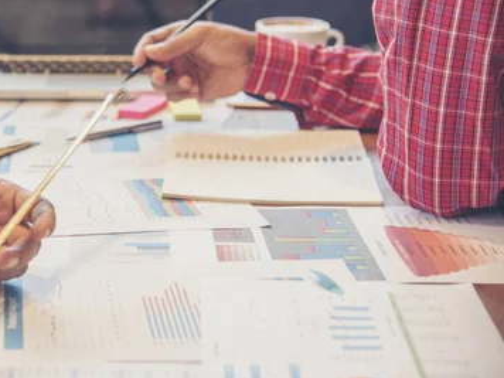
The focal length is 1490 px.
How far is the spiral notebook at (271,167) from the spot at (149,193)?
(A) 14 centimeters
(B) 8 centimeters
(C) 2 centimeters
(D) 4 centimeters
(A)
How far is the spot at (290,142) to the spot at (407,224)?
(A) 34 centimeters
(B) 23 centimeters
(B)
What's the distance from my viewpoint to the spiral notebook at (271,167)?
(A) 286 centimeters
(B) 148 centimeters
(B)
